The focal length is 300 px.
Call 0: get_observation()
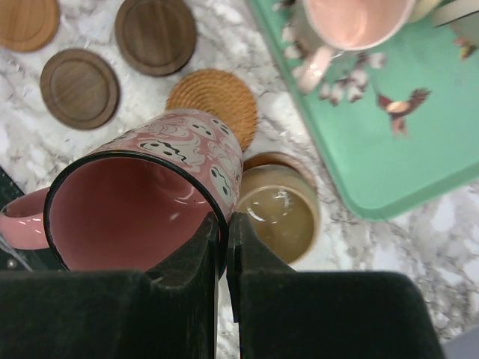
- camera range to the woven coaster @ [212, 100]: 33.5cm
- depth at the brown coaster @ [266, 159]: 34.6cm
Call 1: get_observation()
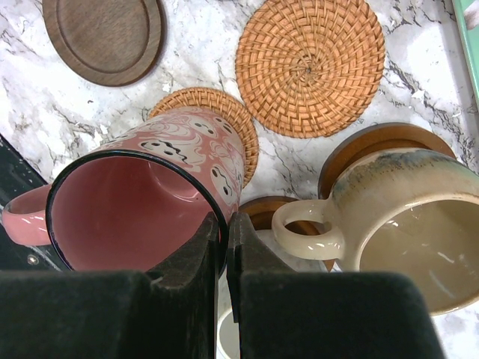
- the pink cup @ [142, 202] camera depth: 19.9cm
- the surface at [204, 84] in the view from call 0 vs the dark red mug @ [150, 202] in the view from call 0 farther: the surface at [204, 84] in the view from call 0
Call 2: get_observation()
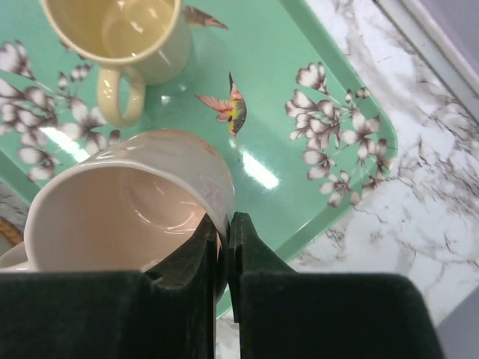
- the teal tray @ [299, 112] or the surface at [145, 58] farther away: the teal tray @ [299, 112]
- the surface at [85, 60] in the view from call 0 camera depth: 32.7cm
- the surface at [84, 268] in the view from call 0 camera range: 14.9cm
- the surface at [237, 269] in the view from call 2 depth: 8.1cm
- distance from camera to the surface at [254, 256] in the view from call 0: 8.7cm
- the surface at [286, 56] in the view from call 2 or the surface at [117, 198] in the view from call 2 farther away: the surface at [286, 56] in the view from call 2
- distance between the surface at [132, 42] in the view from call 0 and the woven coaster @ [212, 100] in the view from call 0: 10.6cm
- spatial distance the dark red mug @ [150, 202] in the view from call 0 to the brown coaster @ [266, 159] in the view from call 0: 17.4cm
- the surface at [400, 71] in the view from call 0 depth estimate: 32.6cm
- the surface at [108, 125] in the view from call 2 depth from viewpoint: 27.4cm
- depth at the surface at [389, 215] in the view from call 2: 32.1cm
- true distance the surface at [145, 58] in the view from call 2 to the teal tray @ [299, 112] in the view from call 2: 16.0cm
